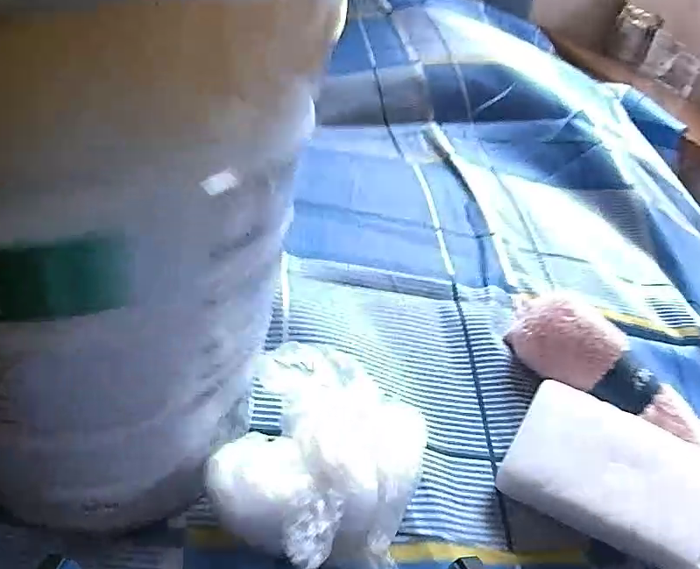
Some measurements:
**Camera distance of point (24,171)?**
roughly 6.6 cm

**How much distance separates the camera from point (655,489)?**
roughly 17.9 cm

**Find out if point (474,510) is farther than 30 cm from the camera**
nope

